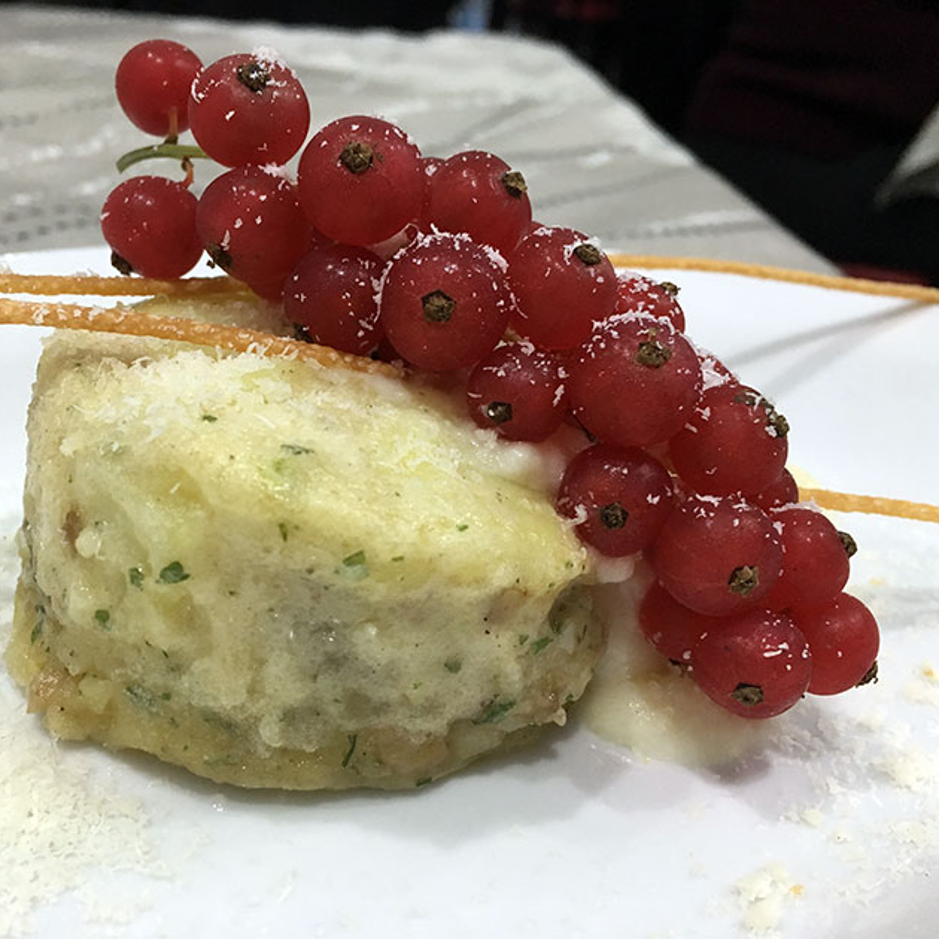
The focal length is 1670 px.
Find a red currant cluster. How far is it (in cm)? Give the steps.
Position in the image: (513, 356)
Endpoints: (131, 52), (877, 649)
Size in pixels = √((877 − 131)² + (649 − 52)²) = 955 px
Actual size ≈ 7.3 cm
Distance = focal length × actual size / size in pixels = 1670 × 7.3 / 955 = 12.8 cm
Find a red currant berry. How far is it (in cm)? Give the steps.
Position in the image: (443, 303)
Endpoints: (443, 370), (444, 234)
Size in pixels = √((444 − 443)² + (370 − 234)²) = 136 px
Actual size ≈ 1.0 cm
Distance = focal length × actual size / size in pixels = 1670 × 1.0 / 136 = 12.3 cm
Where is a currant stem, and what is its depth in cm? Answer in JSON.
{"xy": [160, 154], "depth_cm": 13.5}
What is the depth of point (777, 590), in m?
0.131
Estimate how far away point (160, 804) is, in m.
0.129
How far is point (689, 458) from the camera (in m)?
0.129
